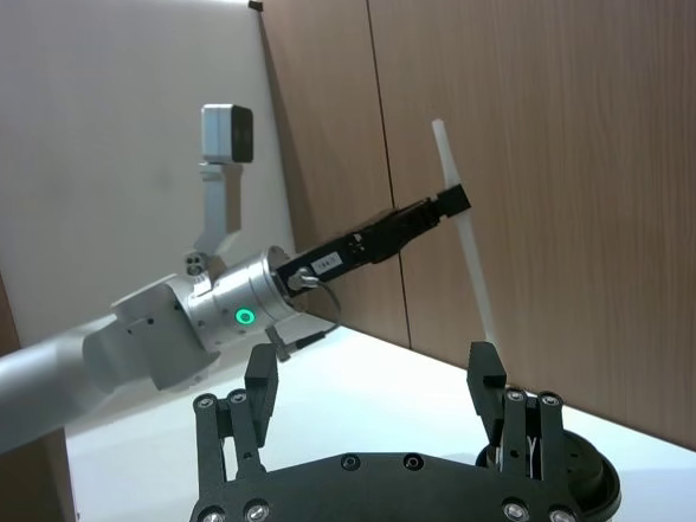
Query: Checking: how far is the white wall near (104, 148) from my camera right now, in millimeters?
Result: 793 millimeters.
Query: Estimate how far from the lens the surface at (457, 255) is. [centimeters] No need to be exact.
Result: 65 centimeters.
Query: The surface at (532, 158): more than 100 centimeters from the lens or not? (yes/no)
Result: No.
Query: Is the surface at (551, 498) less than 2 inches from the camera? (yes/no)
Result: No.
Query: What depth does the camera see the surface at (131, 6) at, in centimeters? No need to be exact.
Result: 79 centimeters.
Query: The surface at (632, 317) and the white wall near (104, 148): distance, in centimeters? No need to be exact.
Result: 82 centimeters.
